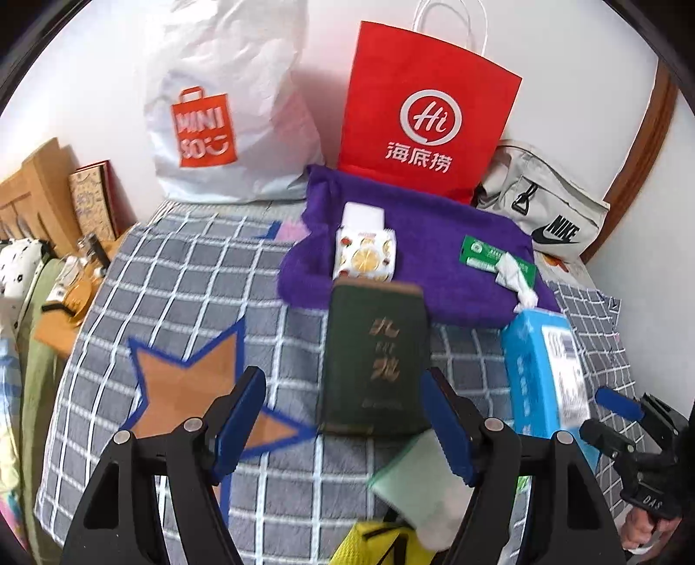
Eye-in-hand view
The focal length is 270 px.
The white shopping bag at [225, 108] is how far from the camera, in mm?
about 203 millimeters
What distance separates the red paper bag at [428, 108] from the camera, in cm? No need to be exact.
about 27 centimeters
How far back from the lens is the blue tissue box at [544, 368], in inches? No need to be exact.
about 8 inches
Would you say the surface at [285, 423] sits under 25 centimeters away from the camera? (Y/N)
Y
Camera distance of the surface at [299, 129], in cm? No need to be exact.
about 28 centimeters
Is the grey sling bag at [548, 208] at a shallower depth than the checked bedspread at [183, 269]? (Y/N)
N
